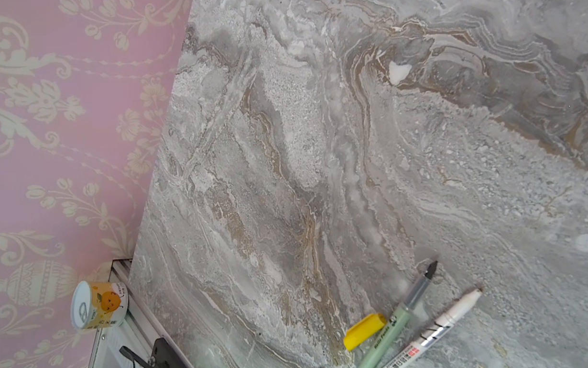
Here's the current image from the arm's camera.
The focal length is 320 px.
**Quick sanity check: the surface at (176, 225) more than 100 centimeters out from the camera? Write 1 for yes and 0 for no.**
0

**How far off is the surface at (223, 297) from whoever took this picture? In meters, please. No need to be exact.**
0.40 meters

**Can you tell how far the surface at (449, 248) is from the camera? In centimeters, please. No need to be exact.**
24 centimeters

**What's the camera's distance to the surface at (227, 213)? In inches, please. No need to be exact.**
16 inches

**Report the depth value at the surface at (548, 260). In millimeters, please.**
202 millimeters

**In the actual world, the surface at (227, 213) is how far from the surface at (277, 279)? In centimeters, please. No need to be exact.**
11 centimeters

